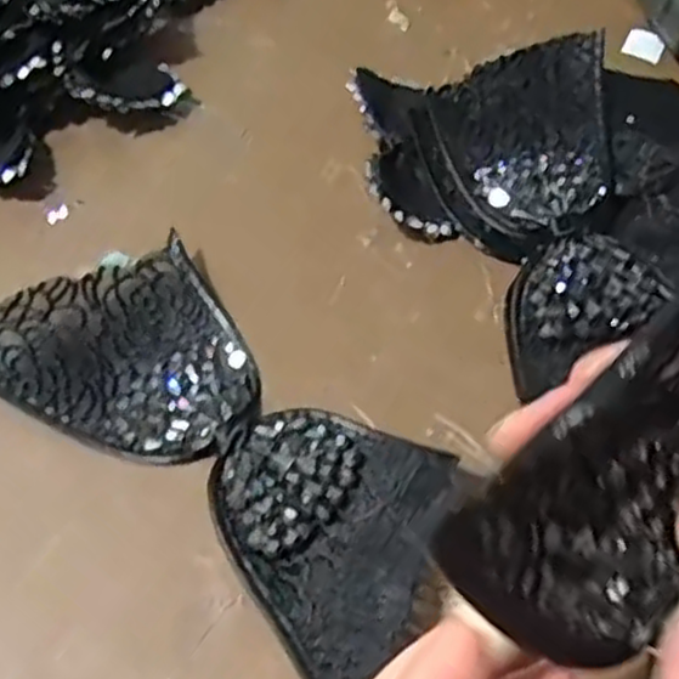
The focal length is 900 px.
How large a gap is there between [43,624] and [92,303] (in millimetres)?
125

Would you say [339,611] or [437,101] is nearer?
[339,611]

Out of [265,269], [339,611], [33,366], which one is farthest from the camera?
[265,269]

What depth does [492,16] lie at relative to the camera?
48.5cm

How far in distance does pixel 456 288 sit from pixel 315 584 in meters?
0.142

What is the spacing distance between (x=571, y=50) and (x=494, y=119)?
0.178ft

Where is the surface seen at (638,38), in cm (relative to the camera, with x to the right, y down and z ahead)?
(16.3, -16.4, 48.1)

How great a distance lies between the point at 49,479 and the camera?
339 millimetres

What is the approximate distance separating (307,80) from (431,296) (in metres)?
0.143

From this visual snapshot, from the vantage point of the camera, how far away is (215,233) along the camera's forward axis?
15.83 inches

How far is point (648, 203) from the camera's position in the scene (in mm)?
402

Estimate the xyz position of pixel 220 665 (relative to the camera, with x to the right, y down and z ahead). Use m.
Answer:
(-0.040, 0.111, 0.308)

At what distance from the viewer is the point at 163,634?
31.3cm

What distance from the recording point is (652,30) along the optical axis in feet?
1.574

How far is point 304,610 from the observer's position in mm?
311

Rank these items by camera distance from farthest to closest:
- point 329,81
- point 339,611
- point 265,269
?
point 329,81, point 265,269, point 339,611

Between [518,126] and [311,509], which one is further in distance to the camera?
[518,126]

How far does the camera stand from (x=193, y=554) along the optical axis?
328mm

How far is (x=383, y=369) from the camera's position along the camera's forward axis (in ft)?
1.214

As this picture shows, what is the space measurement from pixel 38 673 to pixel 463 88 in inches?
11.54

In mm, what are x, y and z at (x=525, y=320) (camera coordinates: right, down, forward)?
(76, -8, 366)

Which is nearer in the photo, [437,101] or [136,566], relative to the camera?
[136,566]

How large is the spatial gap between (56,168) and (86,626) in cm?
21.5
